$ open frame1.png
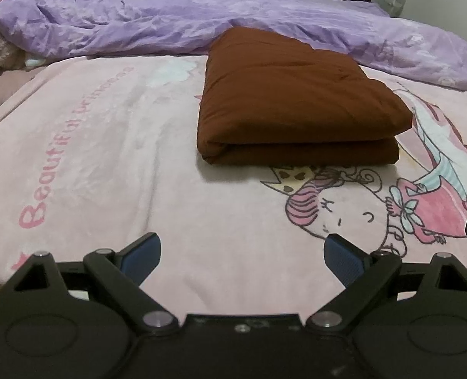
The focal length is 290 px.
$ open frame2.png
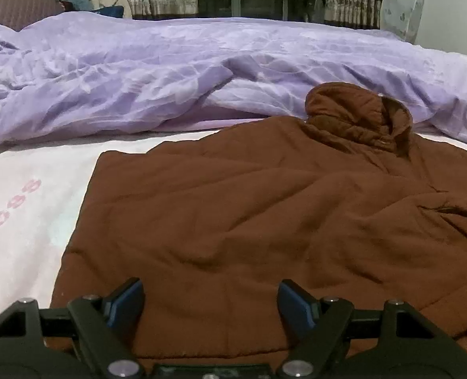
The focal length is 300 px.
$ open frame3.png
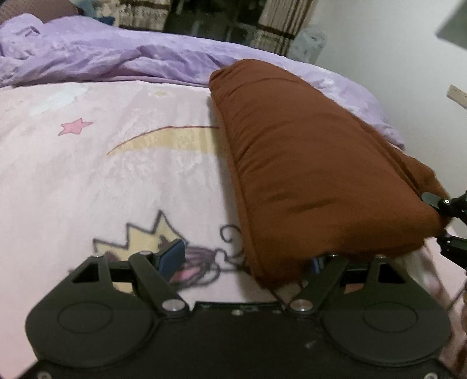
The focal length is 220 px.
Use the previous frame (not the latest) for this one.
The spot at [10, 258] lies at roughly 19.5 cm from the camera.
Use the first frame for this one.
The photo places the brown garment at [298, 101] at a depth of 33.0 cm.
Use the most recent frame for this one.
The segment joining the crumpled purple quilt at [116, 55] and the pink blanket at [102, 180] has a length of 45.1 cm.
